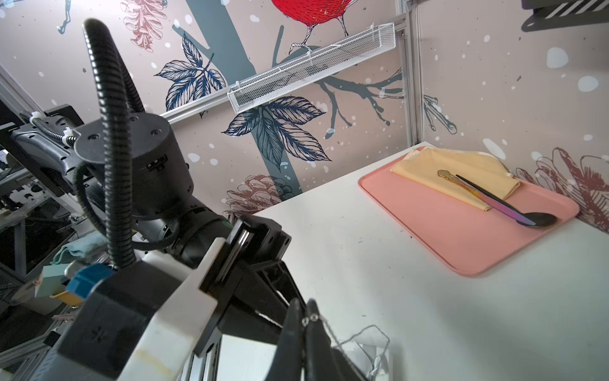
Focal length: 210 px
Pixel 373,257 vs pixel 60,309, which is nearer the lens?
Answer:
Pretty sure it's pixel 373,257.
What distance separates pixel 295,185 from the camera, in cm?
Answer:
80.2 centimetres.
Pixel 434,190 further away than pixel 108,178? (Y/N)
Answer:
Y
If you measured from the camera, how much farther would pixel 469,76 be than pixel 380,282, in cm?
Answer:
Approximately 10.5 centimetres.
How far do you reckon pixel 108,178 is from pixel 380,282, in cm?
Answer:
roughly 43.8 centimetres
